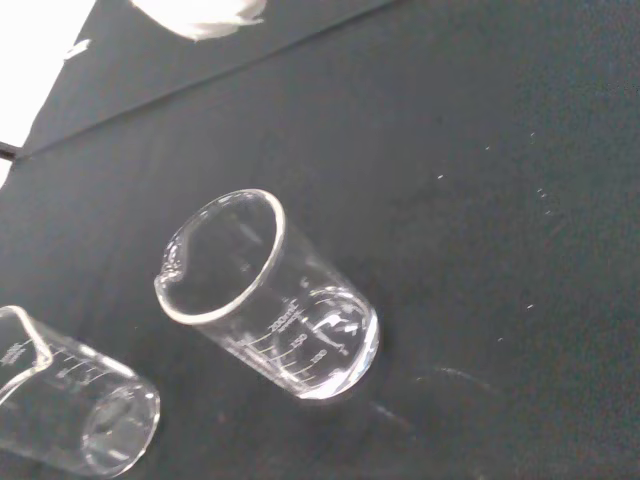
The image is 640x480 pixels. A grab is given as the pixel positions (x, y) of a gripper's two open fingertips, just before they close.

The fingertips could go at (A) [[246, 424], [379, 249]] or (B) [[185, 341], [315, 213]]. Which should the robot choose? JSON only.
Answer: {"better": "B", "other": "slips"}

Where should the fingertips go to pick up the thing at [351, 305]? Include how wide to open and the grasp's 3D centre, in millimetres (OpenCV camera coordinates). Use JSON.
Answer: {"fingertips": [[186, 353], [312, 208]], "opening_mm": 88, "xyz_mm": [-33, 18, 284]}

